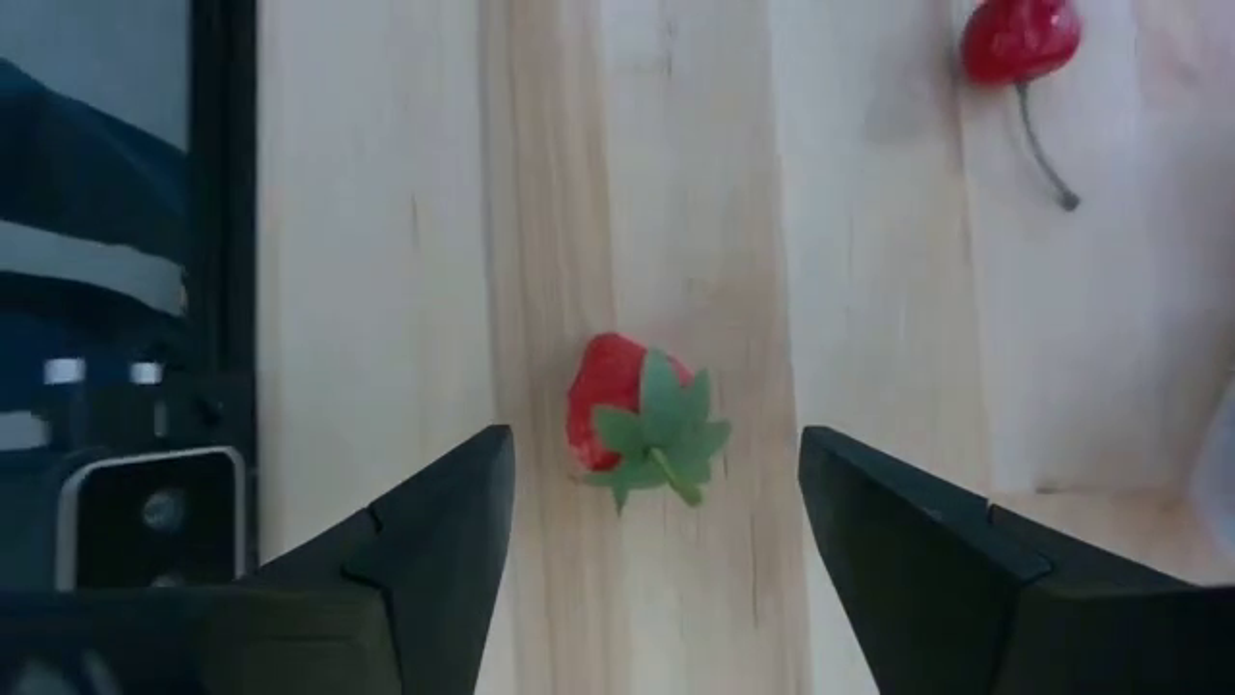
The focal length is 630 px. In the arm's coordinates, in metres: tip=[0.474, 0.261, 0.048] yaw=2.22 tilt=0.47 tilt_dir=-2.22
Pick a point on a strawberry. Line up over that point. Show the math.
Strawberry: pixel (645, 441)
Spot straight below the gripper: (681, 446)
Offset right in the image ~ -0.007 m
Offset up in the image ~ 0.002 m
Image right, in the arm's axes = (cos(yaw), sin(yaw)) = (cos(2.22), sin(2.22)) = (-0.605, 0.797)
Image up, in the arm's axes = (-sin(yaw), cos(yaw)) = (-0.797, -0.605)
Move = offset right * image right + offset up * image up = -0.007 * (-0.605, 0.797) + 0.002 * (-0.797, -0.605) = (0.003, -0.007) m
Goal = tip + move = (0.474, 0.261) + (0.003, -0.007) = (0.477, 0.254) m
Distance to move = sqrt(0.003**2 + (-0.007)**2) = 0.008 m
Lined up to begin with (within 0.02 m)? 0.008 < 0.02, so yes
